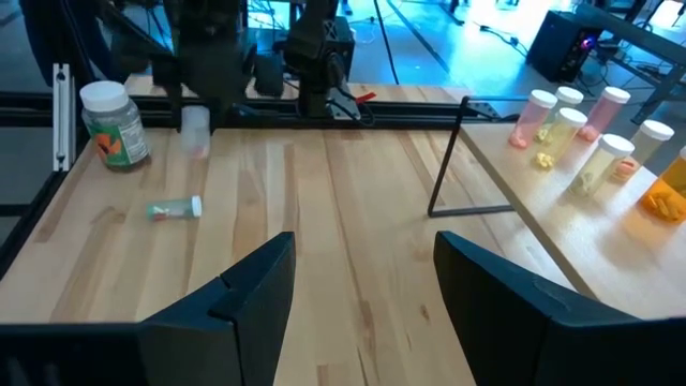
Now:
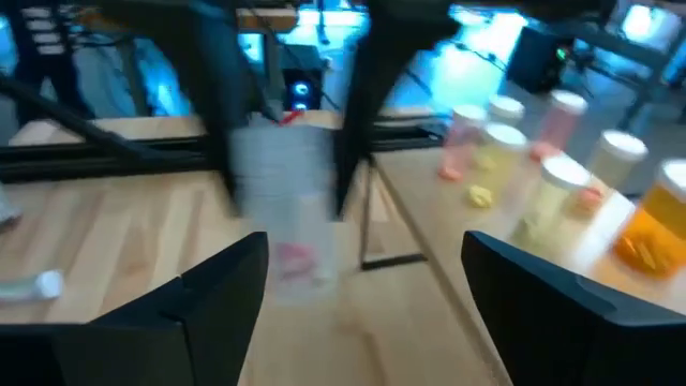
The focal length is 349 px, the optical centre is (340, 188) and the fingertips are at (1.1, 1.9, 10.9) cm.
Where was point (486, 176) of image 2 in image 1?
[547, 146]
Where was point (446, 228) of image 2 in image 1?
[520, 182]
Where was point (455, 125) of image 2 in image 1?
[530, 106]
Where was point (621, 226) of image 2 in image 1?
[646, 188]
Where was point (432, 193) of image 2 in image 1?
[508, 156]
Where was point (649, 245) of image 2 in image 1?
[665, 201]
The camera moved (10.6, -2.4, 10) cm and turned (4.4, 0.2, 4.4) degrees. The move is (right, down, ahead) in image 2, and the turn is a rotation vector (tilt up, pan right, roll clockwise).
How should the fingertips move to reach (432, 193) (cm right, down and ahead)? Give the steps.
Match in image 1: (508, 156)
Lens distortion: small
With the camera's turn undone = (508, 156) rotated by (-4.4, -0.2, -4.4) degrees = (504, 170)
Shift in x = 504 - 432 = 72 px
Pixels from centre = 504 - 340 = 164 px
Depth = (focal length * move right - pixels from centre * move ahead) / shift = (349 * 10.6 - 164 * 10) / 72 = (3699.4 - 1640) / 72 = 2059.4 / 72 = 28.6 cm
Right of the camera = (x - centre x) * depth / focal length = (432 - 340) * 28.6 / 349 = 7.5 cm
Down from the camera = (y - centre y) * depth / focal length = (193 - 188) * 28.6 / 349 = 0.4 cm
From the fingertips = (right, down, depth) - fingertips = (7.5, 0.4, 28.6) - (1.1, 1.9, 10.9) = (6.4, -1.5, 17.7) cm
If I closed now, would that point be between the fingertips? no
